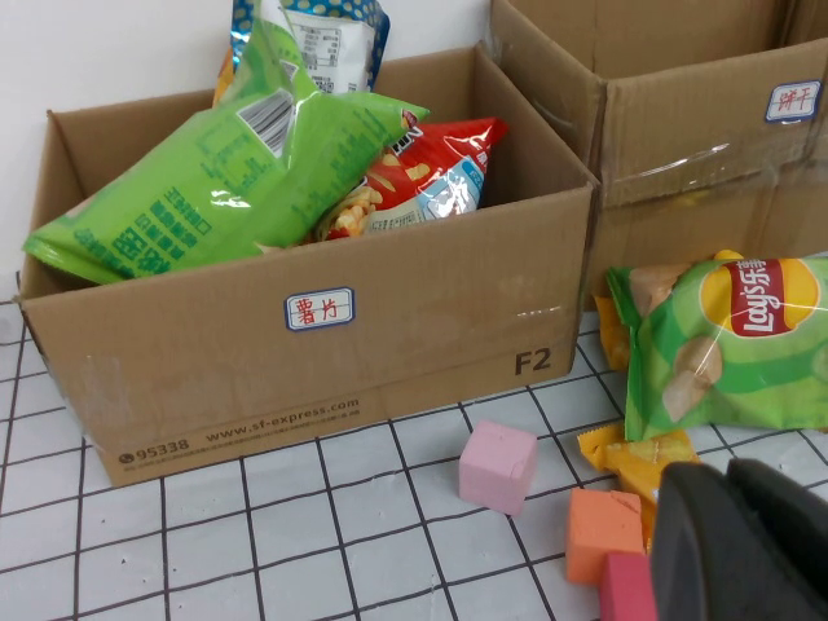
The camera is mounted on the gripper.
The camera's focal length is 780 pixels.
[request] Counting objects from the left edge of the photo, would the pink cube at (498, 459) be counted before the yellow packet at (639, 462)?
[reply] Yes.
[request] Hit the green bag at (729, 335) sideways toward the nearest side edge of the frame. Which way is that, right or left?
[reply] Right.
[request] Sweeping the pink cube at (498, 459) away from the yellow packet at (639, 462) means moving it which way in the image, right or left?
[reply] Left.
